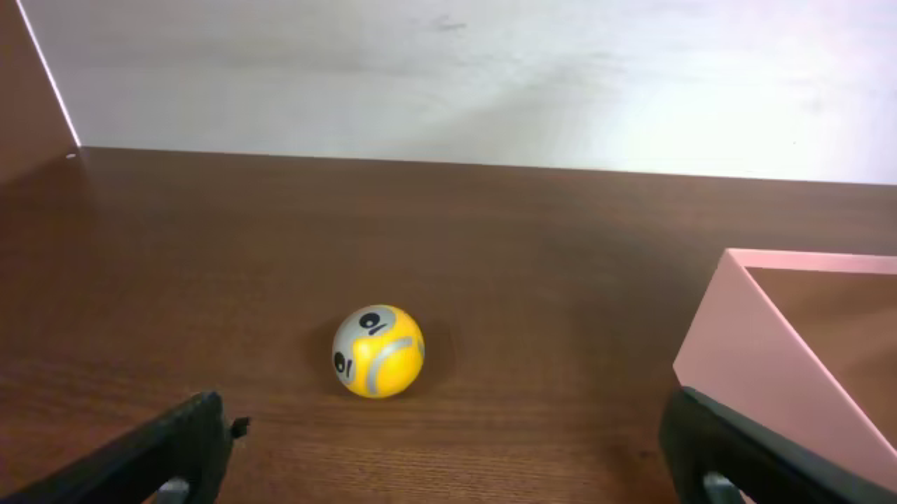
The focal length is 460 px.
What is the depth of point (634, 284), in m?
0.407
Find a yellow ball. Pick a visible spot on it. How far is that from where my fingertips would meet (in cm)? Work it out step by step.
Where the fingertips would meet: pixel (446, 414), depth ≈ 9.5 cm
Yellow ball: pixel (379, 342), depth ≈ 27.4 cm
Forward = object depth - fingertip depth = 27.4 - 9.5 = 17.9 cm
Right of the fingertips ≈ -4.2 cm
Down from the fingertips ≈ 2.0 cm
Total distance = √(forward² + right² + down²) = √(17.9² + (-4.2)² + 2.0²) = 18.5 cm
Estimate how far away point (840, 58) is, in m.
0.524
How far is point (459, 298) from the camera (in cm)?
38.4
